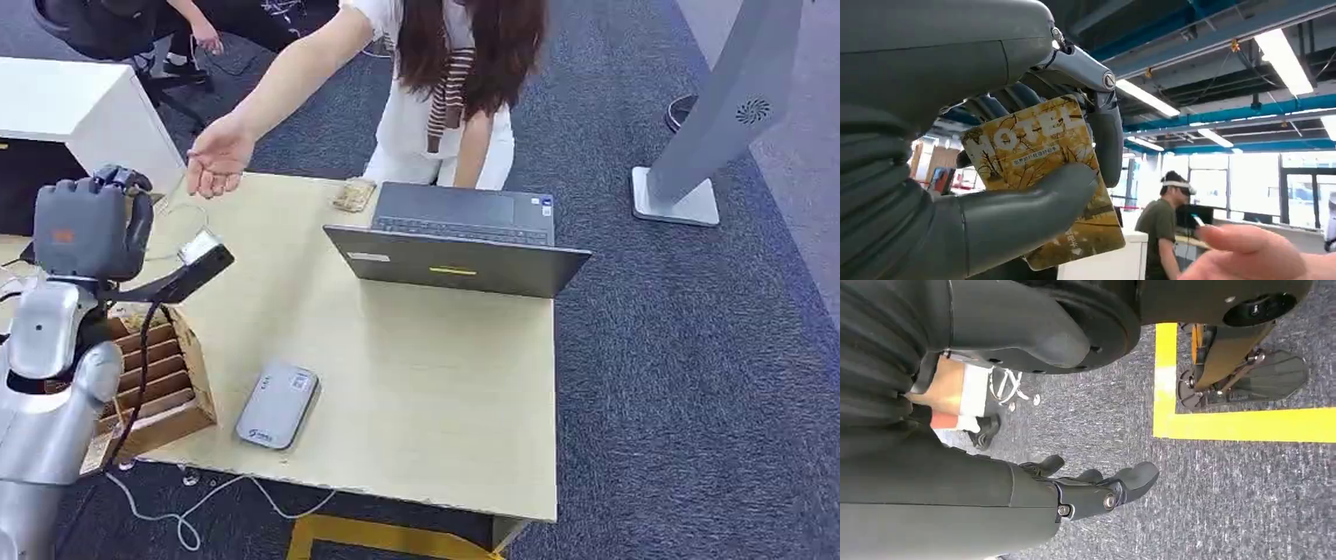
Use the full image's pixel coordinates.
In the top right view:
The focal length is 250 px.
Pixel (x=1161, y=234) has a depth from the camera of 1563 millimeters.
